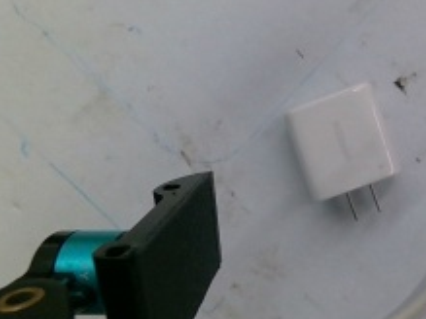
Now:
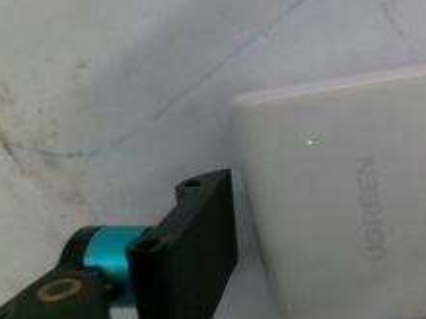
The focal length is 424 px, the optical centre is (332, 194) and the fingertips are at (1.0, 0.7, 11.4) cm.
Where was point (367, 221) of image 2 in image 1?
[341, 145]
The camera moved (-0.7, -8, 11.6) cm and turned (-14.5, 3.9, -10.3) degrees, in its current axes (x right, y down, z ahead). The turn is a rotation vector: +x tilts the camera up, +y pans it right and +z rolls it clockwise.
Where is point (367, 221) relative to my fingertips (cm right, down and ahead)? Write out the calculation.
In image 1: (341, 145)
Lens distortion: small
With the camera's turn undone = (341, 145) rotated by (14.5, -3.9, 10.3) degrees = (331, 31)
Shift in y = 31 - 221 = -190 px
Pixels from centre = 31 - 194 = -163 px
Depth = (focal length * move down - pixels from centre * move ahead) / shift = (424 * (-8) - (-163) * 11.6) / (-190) = (-3392 - (-1890.8)) / (-190) = -1501.2 / (-190) = 7.9 cm
Right of the camera = (x - centre x) * depth / focal length = (367 - 332) * 7.9 / 424 = 0.7 cm
Down from the camera = (y - centre y) * depth / focal length = (221 - 194) * 7.9 / 424 = 0.5 cm
From the fingertips = (right, down, depth) - fingertips = (0.7, 0.5, 7.9) - (1.0, 0.7, 11.4) = (-0.3, -0.2, -3.5) cm
Between the fingers? maybe
